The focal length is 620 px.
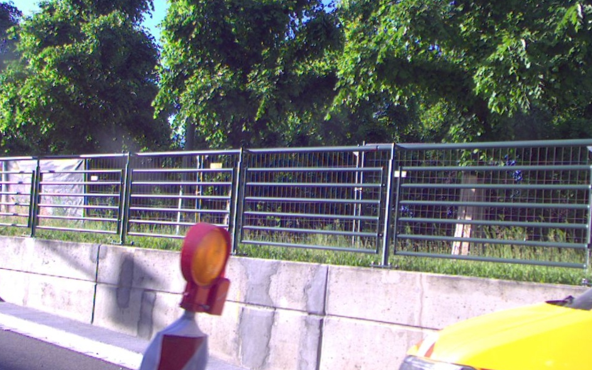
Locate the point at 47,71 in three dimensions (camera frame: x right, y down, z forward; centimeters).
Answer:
(-724, -314, 1808)

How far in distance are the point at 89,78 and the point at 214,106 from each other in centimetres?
584

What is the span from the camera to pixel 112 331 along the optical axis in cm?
781

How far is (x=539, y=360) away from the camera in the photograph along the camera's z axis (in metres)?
2.53

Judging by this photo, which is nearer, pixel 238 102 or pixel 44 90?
pixel 238 102

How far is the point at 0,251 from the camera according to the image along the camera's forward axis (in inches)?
369

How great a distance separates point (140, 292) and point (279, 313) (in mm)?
2111

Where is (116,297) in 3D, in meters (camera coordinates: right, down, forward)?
(-2.34, 1.40, 7.87)

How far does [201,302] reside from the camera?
714cm

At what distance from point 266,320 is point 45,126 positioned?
15889 millimetres

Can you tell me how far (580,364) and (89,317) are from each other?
6.95 m

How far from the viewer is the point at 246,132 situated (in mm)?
17095

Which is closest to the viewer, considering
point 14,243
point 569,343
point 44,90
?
point 569,343

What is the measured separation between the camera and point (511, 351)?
2585mm

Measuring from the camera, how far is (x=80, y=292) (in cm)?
825

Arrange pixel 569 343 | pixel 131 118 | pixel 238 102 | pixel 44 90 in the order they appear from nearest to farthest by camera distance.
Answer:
pixel 569 343 < pixel 238 102 < pixel 44 90 < pixel 131 118

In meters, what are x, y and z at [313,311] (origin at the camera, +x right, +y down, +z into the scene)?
(0.18, 1.25, 6.34)

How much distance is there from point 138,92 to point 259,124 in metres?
4.67

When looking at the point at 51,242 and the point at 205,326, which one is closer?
the point at 205,326

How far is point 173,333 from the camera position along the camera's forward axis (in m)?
7.27

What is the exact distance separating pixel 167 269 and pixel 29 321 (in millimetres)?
2153

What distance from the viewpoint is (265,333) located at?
6.60 meters
